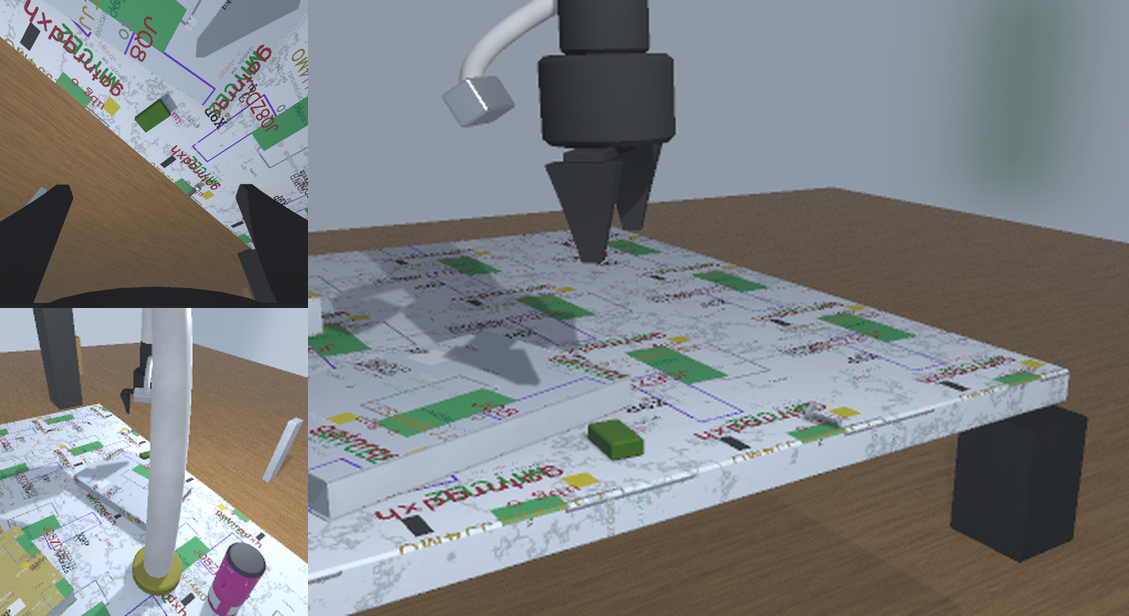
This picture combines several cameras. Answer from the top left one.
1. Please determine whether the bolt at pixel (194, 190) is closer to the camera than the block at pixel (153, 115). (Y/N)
N
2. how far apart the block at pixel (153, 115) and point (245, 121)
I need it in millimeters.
Looks like 124 mm.
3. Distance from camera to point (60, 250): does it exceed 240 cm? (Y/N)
N
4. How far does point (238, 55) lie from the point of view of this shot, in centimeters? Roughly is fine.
Approximately 16 cm.
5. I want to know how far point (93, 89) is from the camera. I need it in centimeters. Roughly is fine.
Approximately 20 cm.
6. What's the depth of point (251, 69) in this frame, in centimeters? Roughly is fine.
17 cm, roughly.
